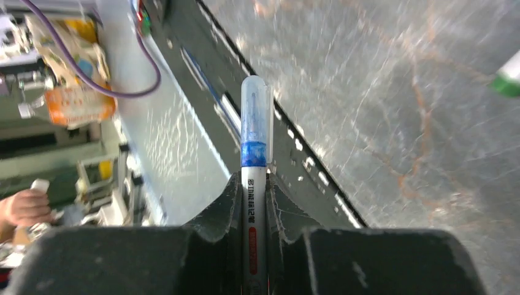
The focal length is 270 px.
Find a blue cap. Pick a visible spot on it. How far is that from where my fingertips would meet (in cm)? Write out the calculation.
Where the fingertips would meet: at (255, 178), depth ≈ 15.0 cm
Blue cap: at (257, 98), depth ≈ 12.3 cm
Forward = object depth - fingertip depth = 12.3 - 15.0 = -2.7 cm
Right of the fingertips ≈ 0.1 cm
Down from the fingertips ≈ -4.0 cm
Straight-line distance = √(forward² + right² + down²) = √((-2.7)² + 0.1² + (-4.0)²) = 4.8 cm
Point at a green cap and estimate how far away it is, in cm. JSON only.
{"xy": [506, 86], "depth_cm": 11.2}
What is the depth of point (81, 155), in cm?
478.7
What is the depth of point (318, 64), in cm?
18.6
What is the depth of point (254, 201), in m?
0.112
